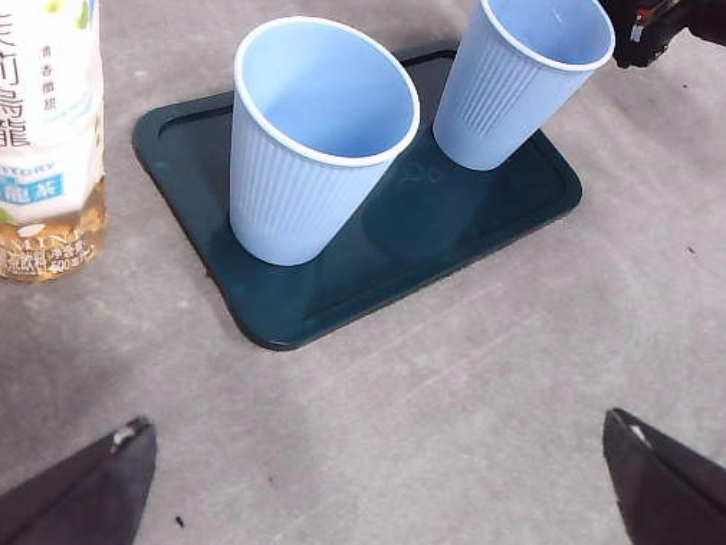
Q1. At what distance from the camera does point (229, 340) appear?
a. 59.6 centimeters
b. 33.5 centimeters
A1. b

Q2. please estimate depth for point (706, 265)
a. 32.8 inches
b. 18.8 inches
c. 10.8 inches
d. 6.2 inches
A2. b

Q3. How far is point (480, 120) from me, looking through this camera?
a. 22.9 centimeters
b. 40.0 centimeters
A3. b

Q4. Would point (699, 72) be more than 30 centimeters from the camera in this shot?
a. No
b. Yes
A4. b

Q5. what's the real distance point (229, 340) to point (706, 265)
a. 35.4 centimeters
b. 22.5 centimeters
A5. a

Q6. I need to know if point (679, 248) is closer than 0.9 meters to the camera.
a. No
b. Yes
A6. b

